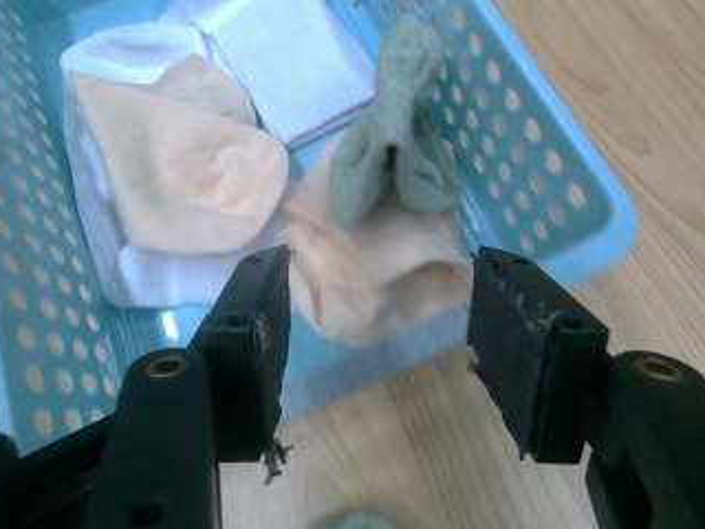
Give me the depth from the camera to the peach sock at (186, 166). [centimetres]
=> 23.5 centimetres
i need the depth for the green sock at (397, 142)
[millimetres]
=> 166 millimetres
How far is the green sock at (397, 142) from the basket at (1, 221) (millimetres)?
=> 151 millimetres
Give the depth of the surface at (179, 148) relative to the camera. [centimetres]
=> 23.4 centimetres
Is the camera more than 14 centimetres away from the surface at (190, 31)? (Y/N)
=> Y
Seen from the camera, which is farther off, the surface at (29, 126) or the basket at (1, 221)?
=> The surface at (29, 126)
